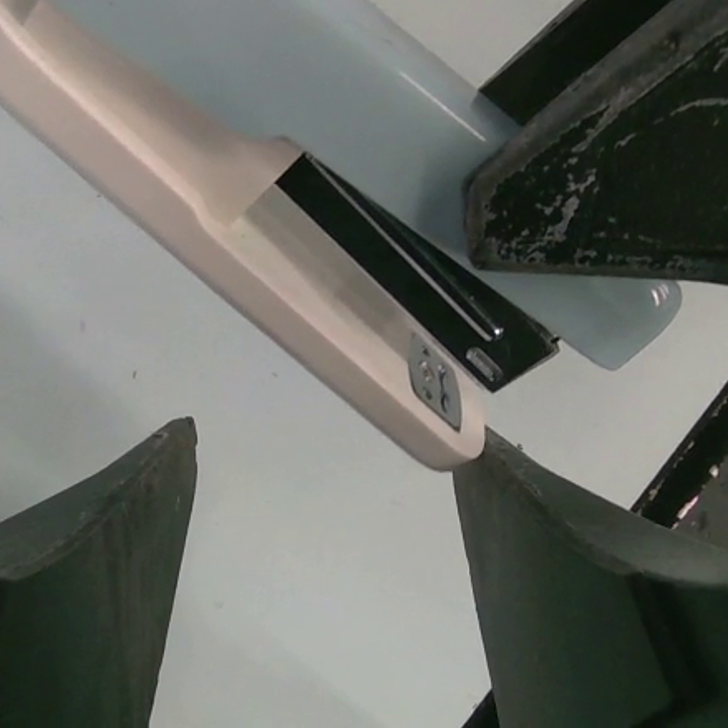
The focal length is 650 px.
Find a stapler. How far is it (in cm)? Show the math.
Pixel: (219, 85)
Endpoints: (217, 292), (424, 48)
Apparent size = √((424 - 217)² + (292 - 48)²) = 320 px
Actual size ≈ 4.3 cm
Distance = focal length · actual size / apparent size = 650 · 4.3 / 320 = 8.7 cm
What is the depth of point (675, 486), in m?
0.323
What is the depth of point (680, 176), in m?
0.073
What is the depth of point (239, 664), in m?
0.262
